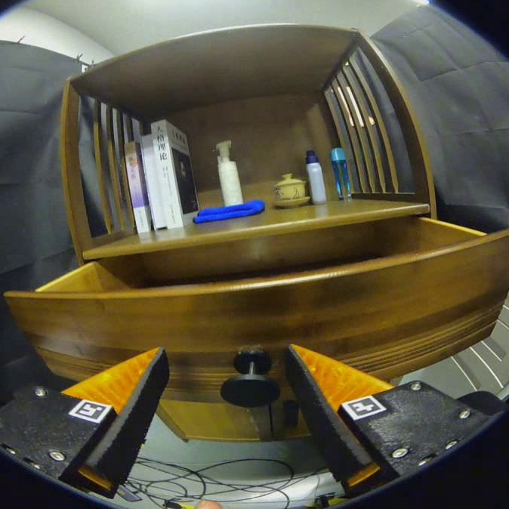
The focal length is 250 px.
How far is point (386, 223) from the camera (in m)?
0.363
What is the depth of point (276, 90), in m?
0.514
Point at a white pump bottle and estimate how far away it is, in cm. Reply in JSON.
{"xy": [228, 174], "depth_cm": 52.4}
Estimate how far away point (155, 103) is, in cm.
50.2
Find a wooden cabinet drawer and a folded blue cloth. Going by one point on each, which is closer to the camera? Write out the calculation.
Wooden cabinet drawer: at (262, 312), depth ≈ 15.2 cm
Folded blue cloth: at (228, 211), depth ≈ 50.2 cm
Depths: 15.2 < 50.2
Answer: wooden cabinet drawer
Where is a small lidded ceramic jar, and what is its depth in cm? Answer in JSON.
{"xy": [291, 190], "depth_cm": 50.3}
